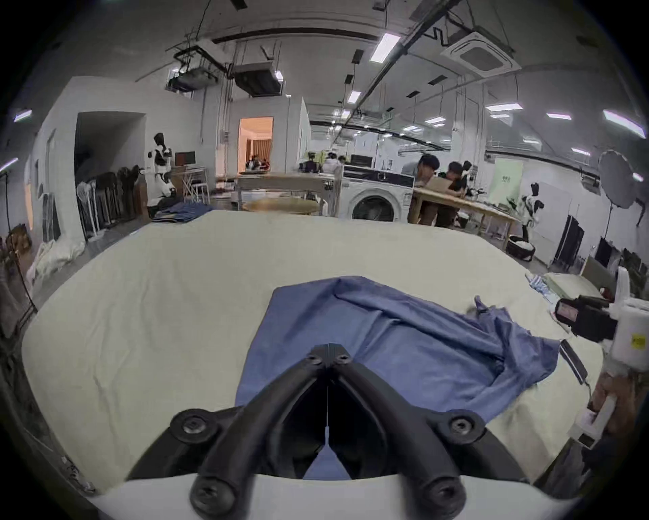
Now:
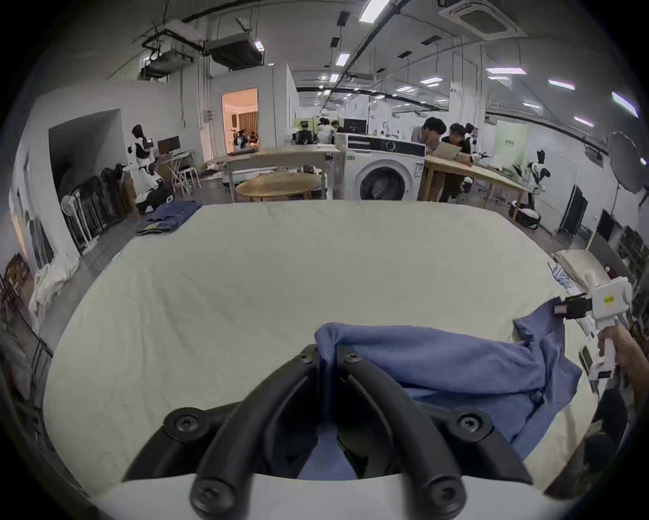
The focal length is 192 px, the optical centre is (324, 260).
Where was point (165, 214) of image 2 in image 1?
[180, 209]
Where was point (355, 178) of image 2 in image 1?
[348, 205]
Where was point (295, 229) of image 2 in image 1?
[286, 231]
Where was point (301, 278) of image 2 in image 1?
[283, 258]
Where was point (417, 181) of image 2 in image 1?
[405, 210]
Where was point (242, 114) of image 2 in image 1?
[256, 141]
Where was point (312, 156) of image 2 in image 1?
[313, 182]
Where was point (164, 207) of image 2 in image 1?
[179, 205]
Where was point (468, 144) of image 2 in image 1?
[464, 181]
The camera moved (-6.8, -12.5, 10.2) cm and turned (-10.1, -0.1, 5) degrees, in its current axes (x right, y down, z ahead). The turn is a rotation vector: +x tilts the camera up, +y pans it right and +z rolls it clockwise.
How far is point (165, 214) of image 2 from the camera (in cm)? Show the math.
In image 1: (180, 209)
Lens distortion: too large to triangulate
Depth by eye: about 62.6 cm
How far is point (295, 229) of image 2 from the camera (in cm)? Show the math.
In image 1: (286, 231)
Lens distortion: small
Corrected for the turn = (286, 231) rotated by (10.1, 0.1, -5) degrees = (281, 199)
Disparity in y = 199 - 229 = -30 px
Pixels from centre = 199 - 260 = -61 px
Depth = (focal length * move down - pixels from centre * move ahead) / disparity = (192 * (-12.5) - (-61) * 10.2) / (-30) = (-2400 - (-622.2)) / (-30) = -1777.8 / (-30) = 59.3 cm
